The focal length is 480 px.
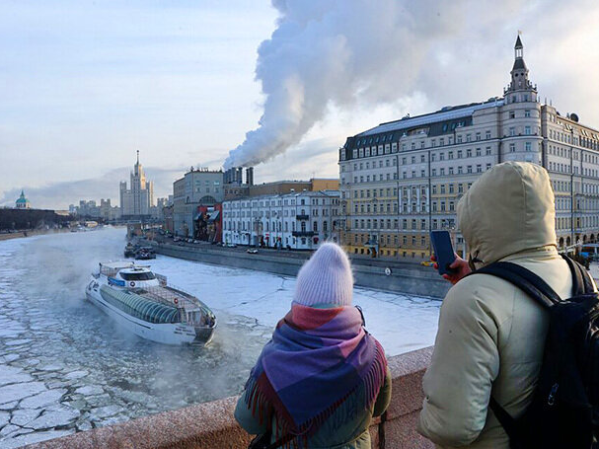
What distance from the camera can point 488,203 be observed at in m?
1.71

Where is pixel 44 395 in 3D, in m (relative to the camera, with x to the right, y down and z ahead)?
(-6.64, 4.45, 12.45)

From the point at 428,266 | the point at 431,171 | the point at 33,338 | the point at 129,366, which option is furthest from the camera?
the point at 431,171

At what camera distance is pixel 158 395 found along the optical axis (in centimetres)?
1268

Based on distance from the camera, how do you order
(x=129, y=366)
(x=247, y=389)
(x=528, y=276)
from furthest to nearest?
(x=129, y=366), (x=247, y=389), (x=528, y=276)

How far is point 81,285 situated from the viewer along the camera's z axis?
118ft

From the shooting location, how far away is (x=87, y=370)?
47.9 ft

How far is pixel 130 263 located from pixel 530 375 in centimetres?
3120

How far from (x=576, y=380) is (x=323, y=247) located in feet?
3.37

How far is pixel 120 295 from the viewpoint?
23.7 meters

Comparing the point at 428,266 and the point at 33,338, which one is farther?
the point at 428,266

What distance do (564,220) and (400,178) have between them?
1340cm

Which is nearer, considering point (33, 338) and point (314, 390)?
point (314, 390)

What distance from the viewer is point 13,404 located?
11.9 m

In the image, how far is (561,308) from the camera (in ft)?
4.94

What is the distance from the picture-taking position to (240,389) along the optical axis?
13426 mm

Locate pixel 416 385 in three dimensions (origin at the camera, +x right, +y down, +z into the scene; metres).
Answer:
(0.88, 1.20, 3.60)

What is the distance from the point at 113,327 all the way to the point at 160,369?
25.7 feet

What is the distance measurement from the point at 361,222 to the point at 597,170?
855 inches

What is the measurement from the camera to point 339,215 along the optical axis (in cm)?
5069

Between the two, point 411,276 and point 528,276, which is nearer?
point 528,276

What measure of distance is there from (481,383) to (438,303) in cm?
2490

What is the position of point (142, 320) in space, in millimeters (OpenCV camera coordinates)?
(-6474, 3950, 19735)
